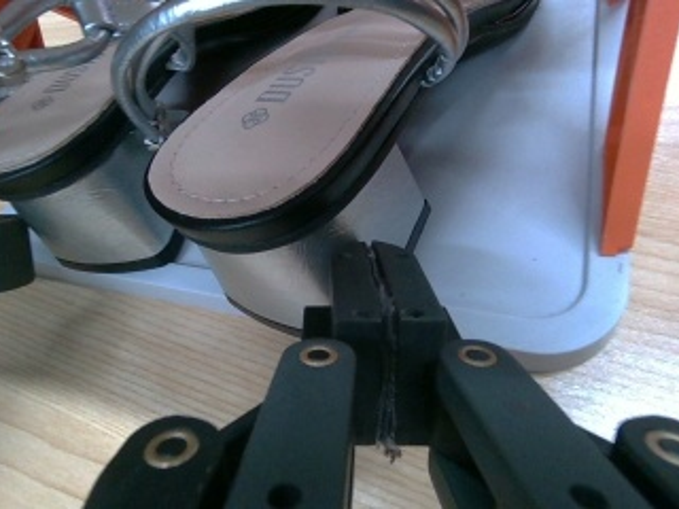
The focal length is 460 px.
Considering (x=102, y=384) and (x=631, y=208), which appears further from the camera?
(x=102, y=384)

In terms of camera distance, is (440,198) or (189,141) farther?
(440,198)

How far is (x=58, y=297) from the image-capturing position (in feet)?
0.589

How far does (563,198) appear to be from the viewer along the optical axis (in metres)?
0.133

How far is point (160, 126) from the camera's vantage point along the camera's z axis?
0.429ft

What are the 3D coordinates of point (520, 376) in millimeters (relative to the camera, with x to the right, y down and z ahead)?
(25, 17, 65)

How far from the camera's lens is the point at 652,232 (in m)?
0.130

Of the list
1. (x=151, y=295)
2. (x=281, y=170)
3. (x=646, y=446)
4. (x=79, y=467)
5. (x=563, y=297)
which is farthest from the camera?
(x=151, y=295)

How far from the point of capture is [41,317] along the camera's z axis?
176 mm

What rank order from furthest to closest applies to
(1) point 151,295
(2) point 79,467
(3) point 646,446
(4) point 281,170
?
(1) point 151,295, (2) point 79,467, (4) point 281,170, (3) point 646,446

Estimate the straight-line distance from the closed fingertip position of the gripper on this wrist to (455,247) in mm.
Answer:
36

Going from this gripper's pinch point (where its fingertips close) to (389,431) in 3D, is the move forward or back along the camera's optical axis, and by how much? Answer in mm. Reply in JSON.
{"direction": "back", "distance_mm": 36}

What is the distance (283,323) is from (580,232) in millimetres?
83

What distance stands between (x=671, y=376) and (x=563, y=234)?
42 mm

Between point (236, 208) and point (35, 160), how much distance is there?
0.212 feet

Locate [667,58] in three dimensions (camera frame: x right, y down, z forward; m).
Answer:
(0.070, -0.042, 0.099)

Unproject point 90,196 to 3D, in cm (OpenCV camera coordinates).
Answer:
(-7.2, -1.7, 13.2)

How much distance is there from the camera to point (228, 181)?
10.2 centimetres

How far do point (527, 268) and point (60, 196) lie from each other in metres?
0.131

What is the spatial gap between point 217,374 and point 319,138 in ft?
0.291

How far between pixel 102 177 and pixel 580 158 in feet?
0.459

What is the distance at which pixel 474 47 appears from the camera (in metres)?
0.177

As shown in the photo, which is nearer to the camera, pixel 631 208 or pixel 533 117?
pixel 631 208

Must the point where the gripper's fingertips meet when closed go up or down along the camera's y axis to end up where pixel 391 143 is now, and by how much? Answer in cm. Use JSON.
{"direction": "up", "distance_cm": 2.9}

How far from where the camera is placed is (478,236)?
0.134 m

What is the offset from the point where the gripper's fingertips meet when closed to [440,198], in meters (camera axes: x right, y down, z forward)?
(0.025, -0.024, 0.032)

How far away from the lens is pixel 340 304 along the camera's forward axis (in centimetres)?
7.7
